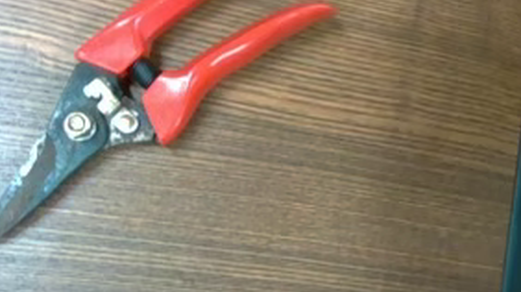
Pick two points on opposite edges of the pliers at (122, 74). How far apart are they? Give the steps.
Actual size ≈ 5.1 cm
Opposite edges: (94, 37), (172, 142)
Size in pixels = √((172 − 94)² + (142 − 37)²) = 131 px
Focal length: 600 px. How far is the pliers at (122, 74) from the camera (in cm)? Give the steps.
Distance = focal length × actual size / size in pixels = 600 × 5.1 / 131 = 23.4 cm
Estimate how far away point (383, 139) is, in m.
0.276
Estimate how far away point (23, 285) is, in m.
0.239
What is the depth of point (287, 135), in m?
0.266
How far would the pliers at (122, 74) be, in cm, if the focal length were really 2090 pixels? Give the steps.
Distance = focal length × actual size / size in pixels = 2090 × 5.1 / 131 = 81.4 cm
